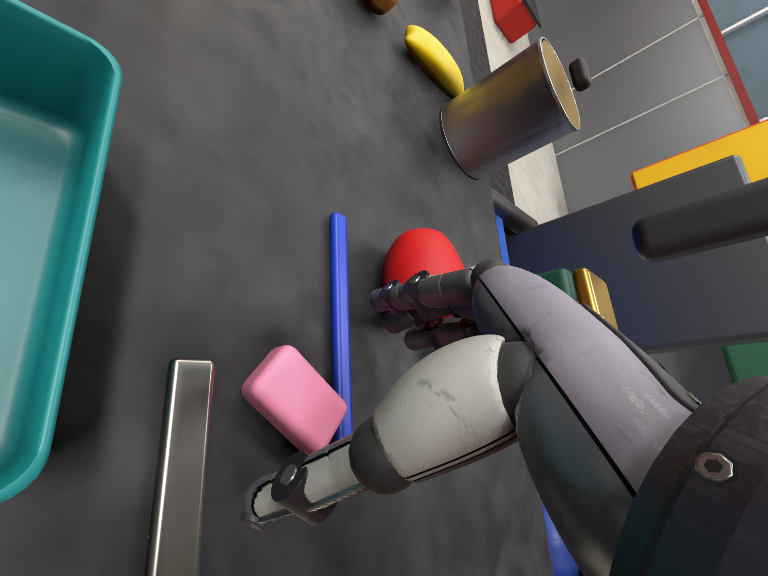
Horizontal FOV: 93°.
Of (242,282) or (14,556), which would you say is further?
(242,282)

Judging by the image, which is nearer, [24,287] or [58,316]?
[58,316]

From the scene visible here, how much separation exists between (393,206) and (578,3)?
21.360ft

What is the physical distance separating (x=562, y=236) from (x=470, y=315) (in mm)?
2462

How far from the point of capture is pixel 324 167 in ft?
0.810

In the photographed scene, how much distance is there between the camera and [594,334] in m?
0.074

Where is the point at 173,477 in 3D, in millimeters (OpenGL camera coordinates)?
(-79, -71, -137)

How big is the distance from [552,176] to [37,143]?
497.3 centimetres

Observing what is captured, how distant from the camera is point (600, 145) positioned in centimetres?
441.6

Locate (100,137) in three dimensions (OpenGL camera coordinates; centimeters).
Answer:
(-8.4, 4.5, -10.9)

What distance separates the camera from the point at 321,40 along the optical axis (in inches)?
10.97

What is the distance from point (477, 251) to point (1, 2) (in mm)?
346

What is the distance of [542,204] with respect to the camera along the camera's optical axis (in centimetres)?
384.8

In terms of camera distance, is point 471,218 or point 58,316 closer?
point 58,316

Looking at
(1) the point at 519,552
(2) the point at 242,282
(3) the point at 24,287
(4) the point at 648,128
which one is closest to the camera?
(3) the point at 24,287

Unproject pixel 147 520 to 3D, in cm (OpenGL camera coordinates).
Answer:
(-8.6, -8.5, -13.4)

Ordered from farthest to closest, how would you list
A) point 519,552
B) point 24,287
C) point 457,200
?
1. point 457,200
2. point 519,552
3. point 24,287

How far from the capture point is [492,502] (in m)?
0.291

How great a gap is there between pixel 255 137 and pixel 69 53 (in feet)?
0.327

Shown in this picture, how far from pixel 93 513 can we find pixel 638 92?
5.599 meters

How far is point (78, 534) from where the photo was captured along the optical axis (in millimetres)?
121

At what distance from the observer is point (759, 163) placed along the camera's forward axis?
291.9 centimetres

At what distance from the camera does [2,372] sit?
0.115 metres
